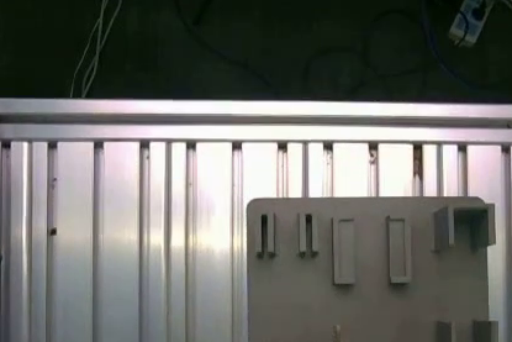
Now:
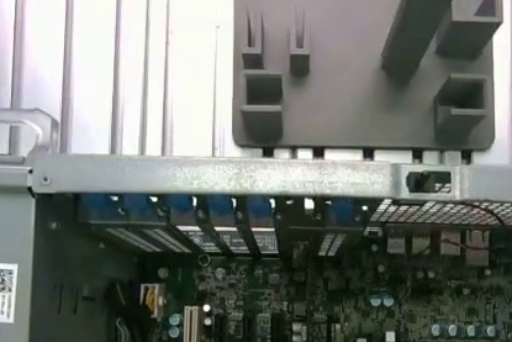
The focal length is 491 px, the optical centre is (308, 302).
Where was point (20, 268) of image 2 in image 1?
out of view
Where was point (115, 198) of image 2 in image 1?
out of view
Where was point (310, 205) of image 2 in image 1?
out of view
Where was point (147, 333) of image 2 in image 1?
out of view
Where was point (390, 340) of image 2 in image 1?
out of view
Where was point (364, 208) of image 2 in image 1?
out of view
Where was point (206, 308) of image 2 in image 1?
out of view
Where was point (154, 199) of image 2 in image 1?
out of view
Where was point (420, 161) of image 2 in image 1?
out of view
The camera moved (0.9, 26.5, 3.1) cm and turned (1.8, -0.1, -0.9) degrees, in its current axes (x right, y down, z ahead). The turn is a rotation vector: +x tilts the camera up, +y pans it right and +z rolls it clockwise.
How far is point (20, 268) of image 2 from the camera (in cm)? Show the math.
Same point in image 1: out of view, so can't triangulate
Depth by eye ≈ 21.2 cm
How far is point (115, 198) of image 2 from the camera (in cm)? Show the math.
Same point in image 1: out of view, so can't triangulate
Depth by eye ≈ 24.0 cm
